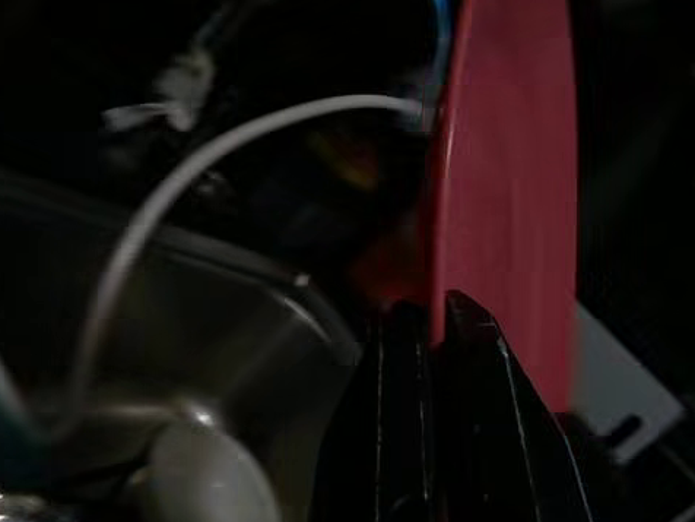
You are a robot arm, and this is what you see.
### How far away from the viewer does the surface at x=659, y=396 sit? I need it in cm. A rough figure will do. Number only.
75

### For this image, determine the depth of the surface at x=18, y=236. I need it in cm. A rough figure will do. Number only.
42

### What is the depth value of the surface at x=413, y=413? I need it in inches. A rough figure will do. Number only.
3

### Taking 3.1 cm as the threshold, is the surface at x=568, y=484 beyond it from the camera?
Yes.

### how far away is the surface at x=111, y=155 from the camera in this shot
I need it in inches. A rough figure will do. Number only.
19

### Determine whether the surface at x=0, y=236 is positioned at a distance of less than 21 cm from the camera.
No.

